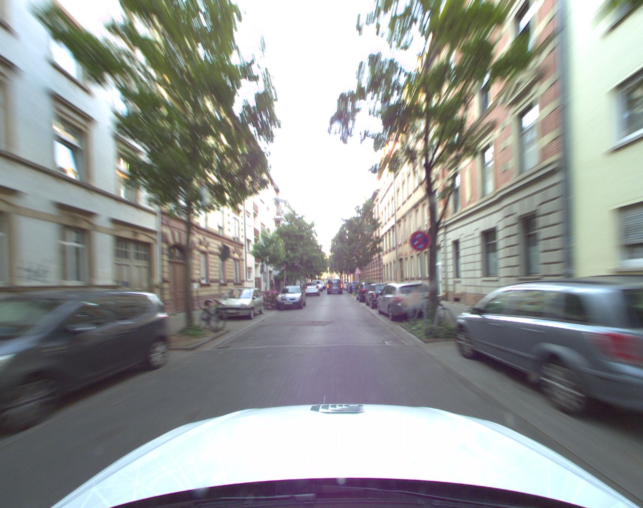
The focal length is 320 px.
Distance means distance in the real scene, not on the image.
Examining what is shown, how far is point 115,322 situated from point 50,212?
6.90 m

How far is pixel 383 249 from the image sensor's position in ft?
141

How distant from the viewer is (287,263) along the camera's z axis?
3819cm

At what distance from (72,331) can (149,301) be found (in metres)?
2.03

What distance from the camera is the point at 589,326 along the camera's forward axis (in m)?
3.11

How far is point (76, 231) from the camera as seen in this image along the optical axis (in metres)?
11.3

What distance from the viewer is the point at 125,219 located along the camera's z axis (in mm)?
13344

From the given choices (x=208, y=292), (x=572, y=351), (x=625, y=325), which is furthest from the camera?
(x=208, y=292)

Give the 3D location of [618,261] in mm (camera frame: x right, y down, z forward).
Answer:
(7122, 194, 7484)

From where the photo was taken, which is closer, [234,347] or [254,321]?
[234,347]

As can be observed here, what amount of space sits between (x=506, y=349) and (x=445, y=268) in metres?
14.9

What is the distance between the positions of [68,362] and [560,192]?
11.7 m

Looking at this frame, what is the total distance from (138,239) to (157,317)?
30.3 feet

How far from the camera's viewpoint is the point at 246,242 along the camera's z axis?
31.9 meters

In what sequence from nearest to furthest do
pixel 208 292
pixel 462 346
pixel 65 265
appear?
pixel 462 346, pixel 65 265, pixel 208 292

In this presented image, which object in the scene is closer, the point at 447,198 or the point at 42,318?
the point at 42,318

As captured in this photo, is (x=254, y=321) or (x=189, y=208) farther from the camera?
(x=254, y=321)

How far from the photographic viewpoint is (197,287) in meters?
19.4

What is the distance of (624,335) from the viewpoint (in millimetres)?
2797

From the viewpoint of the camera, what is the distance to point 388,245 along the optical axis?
38.7 m

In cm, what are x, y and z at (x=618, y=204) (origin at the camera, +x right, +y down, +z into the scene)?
(695, -113, 741)

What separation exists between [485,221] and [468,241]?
1.89 metres

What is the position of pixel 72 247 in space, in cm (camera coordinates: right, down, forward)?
(-814, -17, 1091)
